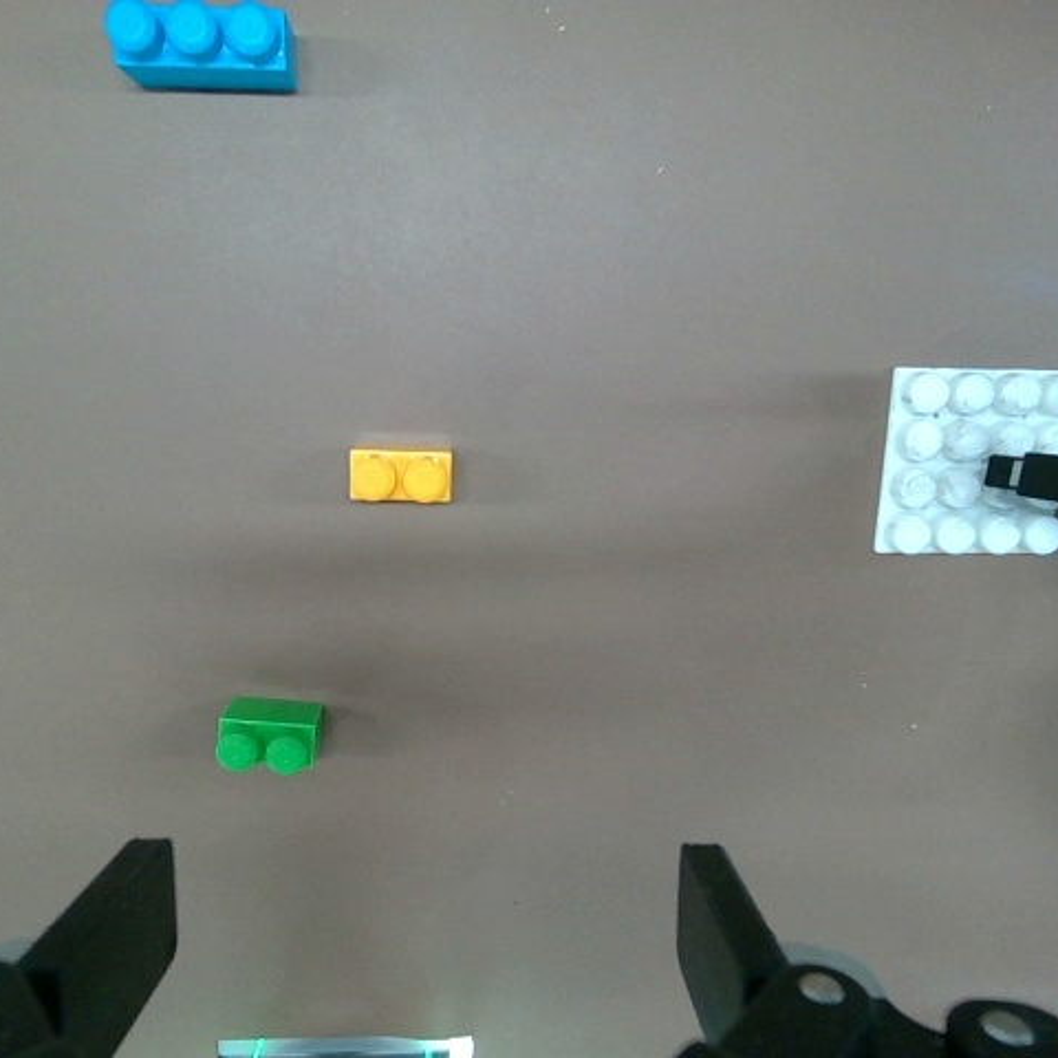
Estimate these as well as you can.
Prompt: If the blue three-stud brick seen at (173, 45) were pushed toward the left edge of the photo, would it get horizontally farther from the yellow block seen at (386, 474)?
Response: Yes.

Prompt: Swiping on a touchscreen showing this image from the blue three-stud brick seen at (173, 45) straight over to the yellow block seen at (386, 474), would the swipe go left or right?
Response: Right.

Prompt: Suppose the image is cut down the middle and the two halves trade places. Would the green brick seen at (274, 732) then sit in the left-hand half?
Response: No.

